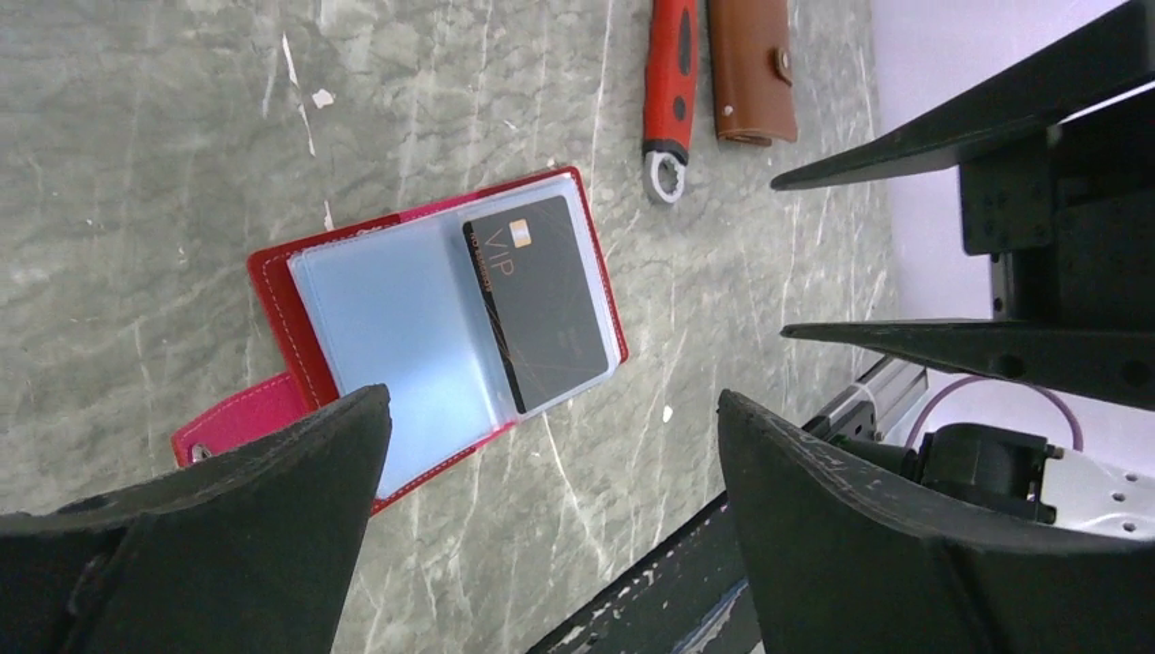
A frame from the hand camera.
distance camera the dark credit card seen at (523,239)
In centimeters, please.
It's roughly 25 cm from the lens.
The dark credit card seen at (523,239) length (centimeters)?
Around 8 cm long.
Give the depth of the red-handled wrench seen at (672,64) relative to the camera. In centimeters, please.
I'd estimate 33 cm.
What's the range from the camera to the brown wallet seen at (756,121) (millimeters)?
388 mm from the camera.
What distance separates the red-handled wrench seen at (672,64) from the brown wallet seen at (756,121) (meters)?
About 0.09 m, straight-line.
